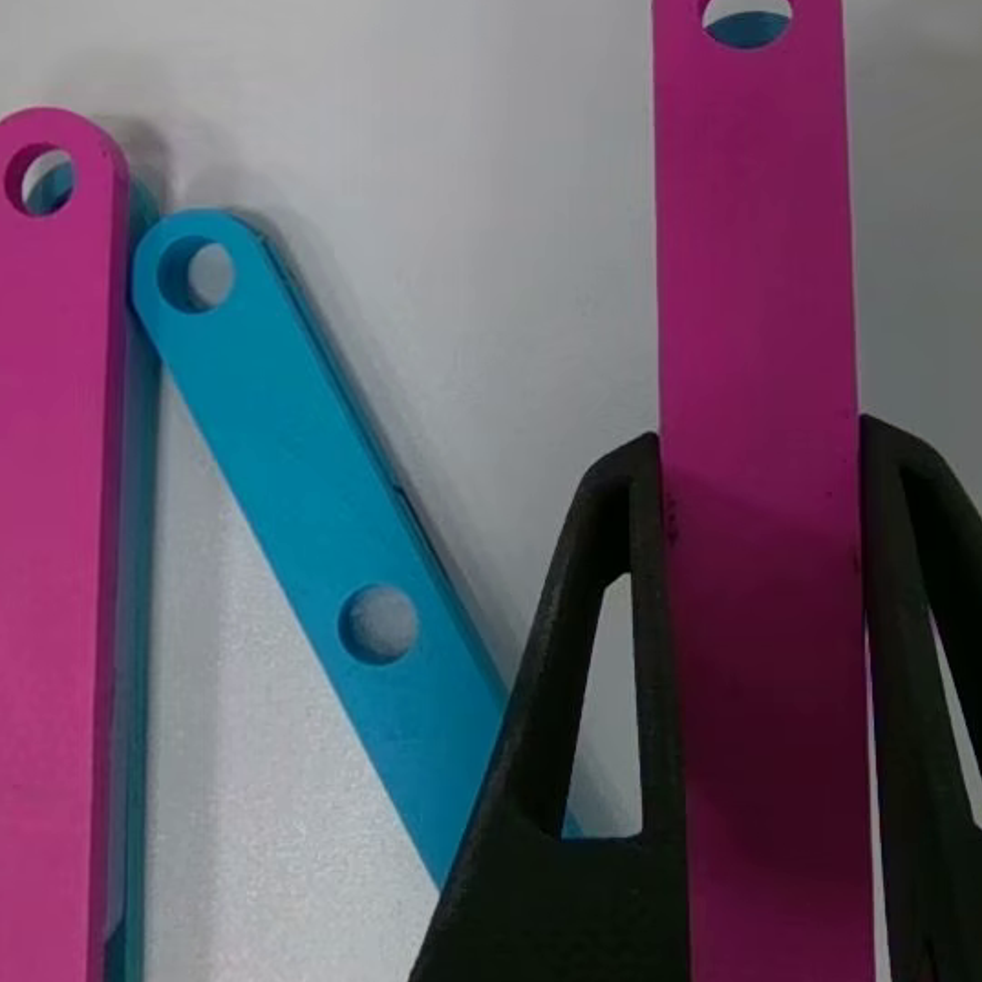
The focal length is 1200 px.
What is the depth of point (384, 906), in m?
0.153
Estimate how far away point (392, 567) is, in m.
0.148
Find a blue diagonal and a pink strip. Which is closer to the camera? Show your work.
Blue diagonal: at (309, 525), depth ≈ 14.9 cm
Pink strip: at (756, 306), depth ≈ 12.4 cm
Depths: 12.4 < 14.9
Closer: pink strip
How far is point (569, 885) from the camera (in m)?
0.082
